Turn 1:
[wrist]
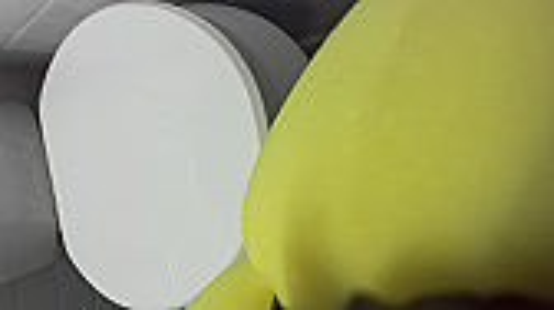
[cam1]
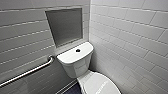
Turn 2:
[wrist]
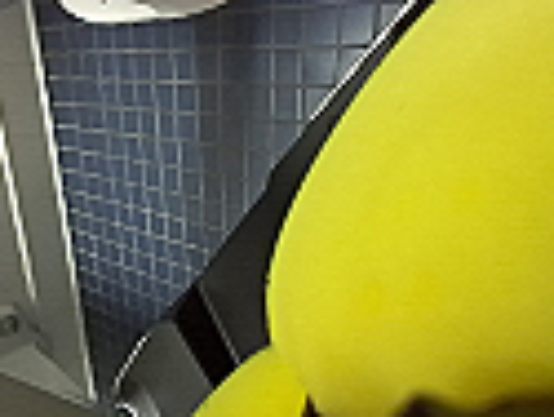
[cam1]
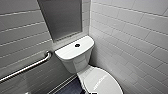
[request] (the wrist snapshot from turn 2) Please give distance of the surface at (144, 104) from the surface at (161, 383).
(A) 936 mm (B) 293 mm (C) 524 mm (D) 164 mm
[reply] (C)
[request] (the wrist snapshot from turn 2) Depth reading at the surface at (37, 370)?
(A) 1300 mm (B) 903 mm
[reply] (B)
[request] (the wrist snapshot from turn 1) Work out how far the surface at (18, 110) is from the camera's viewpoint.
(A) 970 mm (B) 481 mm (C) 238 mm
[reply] (B)
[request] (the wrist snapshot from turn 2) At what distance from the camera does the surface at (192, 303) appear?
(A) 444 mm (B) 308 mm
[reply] (A)
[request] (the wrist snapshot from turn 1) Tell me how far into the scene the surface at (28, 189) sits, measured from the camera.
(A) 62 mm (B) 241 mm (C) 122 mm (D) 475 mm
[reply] (D)
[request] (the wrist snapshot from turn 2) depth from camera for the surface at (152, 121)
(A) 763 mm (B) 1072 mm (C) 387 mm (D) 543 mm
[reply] (A)
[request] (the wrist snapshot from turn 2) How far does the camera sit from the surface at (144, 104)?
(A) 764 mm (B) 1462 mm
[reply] (A)
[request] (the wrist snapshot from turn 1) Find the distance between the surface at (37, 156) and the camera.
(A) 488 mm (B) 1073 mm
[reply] (A)
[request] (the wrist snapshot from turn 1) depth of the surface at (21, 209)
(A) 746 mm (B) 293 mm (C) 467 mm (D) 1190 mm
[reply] (C)
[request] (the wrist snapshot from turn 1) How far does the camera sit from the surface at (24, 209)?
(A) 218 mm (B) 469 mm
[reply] (B)
